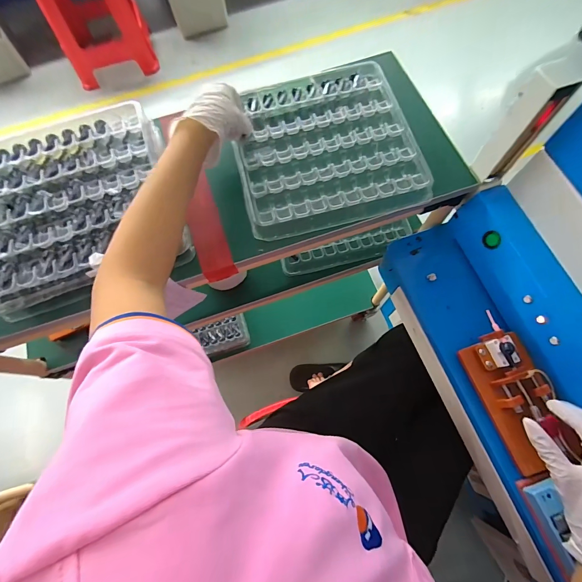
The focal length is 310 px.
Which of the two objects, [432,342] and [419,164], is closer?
[419,164]

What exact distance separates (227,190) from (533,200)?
1.632 ft

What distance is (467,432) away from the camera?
0.477m

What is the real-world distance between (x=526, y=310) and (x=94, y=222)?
0.586 metres

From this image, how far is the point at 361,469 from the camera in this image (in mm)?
382

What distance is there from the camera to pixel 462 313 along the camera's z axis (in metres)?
0.491

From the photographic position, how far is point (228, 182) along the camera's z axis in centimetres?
61.0

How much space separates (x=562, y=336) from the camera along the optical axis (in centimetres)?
40.2

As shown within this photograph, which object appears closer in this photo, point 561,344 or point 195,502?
point 195,502

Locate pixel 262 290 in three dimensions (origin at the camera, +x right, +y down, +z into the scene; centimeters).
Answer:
(-5.8, -0.2, 63.8)

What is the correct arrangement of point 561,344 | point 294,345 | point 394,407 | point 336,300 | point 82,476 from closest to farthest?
point 82,476 < point 561,344 < point 394,407 < point 336,300 < point 294,345

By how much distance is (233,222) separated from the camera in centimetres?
62.7

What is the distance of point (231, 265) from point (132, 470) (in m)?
0.321

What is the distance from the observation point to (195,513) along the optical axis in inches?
5.18

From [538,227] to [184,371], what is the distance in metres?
0.490

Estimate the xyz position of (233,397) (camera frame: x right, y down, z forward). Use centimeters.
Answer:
(-19.1, 35.4, 104.5)

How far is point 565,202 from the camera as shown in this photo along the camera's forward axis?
39.1cm

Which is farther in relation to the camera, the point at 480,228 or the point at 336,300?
the point at 336,300

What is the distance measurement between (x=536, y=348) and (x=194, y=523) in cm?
48.3

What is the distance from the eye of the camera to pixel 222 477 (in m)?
0.158

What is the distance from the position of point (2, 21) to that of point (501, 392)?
2679mm

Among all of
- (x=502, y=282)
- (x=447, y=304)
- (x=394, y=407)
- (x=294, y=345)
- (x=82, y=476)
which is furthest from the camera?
(x=294, y=345)

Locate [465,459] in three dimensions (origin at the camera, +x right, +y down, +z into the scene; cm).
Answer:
(28.7, 27.7, 51.8)
